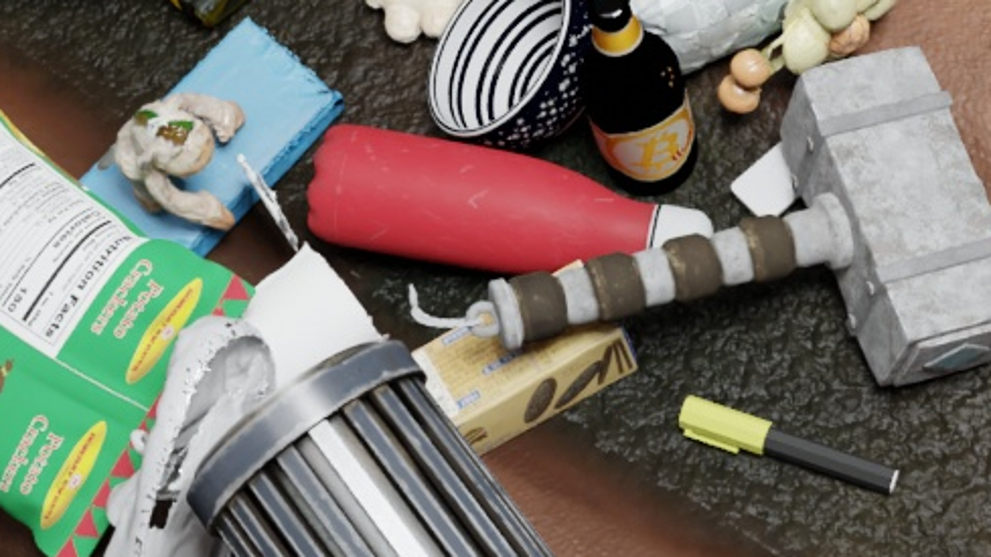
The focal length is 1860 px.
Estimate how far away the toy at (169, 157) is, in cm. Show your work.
Edge pixels: (203, 94), (203, 227)
True span parallel to the image plane ≈ 7.9 cm
Span in the image = 227 - 94 = 133 px
Distance from the camera = focal length · true span / span in the image = 1860 · 7.9 / 133 = 110.5 cm
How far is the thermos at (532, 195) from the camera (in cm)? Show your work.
Edge pixels: (313, 159), (713, 228)
True span parallel to the image plane ≈ 24.2 cm
Span in the image = √((713 - 313)² + (228 - 159)²) = 406 px
Distance from the camera = focal length · true span / span in the image = 1860 · 24.2 / 406 = 110.9 cm
